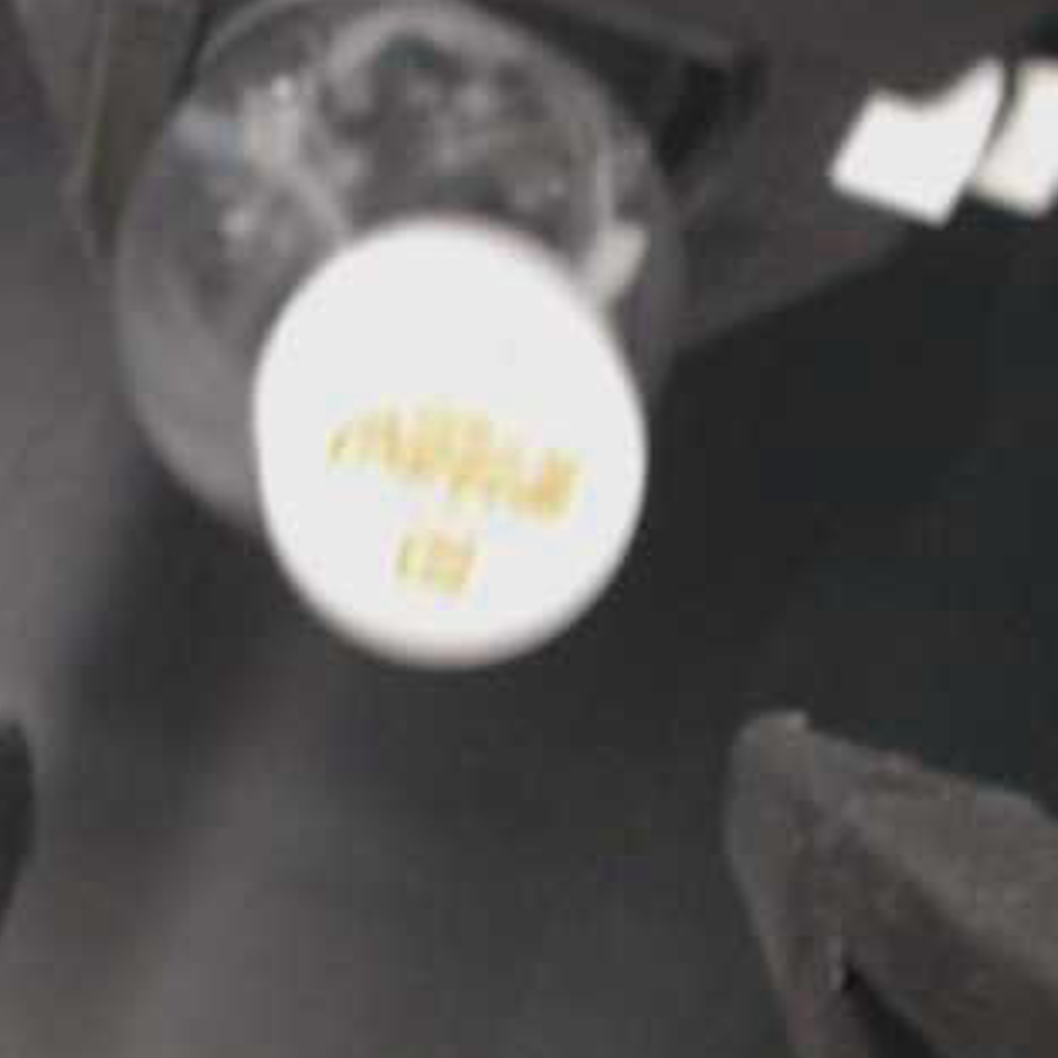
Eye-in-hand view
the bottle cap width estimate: 3 cm
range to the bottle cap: 17 cm
